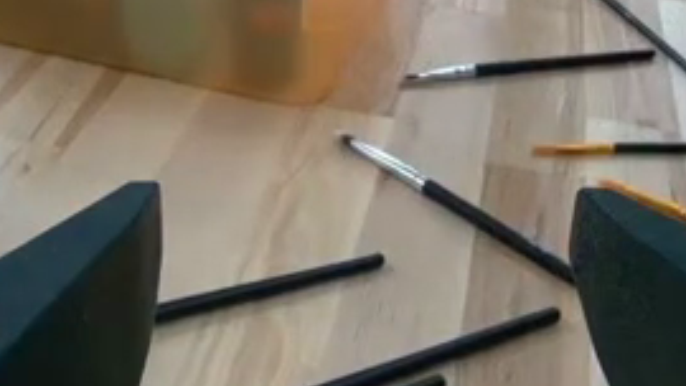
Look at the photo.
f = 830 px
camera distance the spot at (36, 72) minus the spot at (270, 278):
3.5in.
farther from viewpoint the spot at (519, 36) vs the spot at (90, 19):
The spot at (519, 36).
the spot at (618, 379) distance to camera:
3.9in.
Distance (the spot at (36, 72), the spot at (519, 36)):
10.1in.
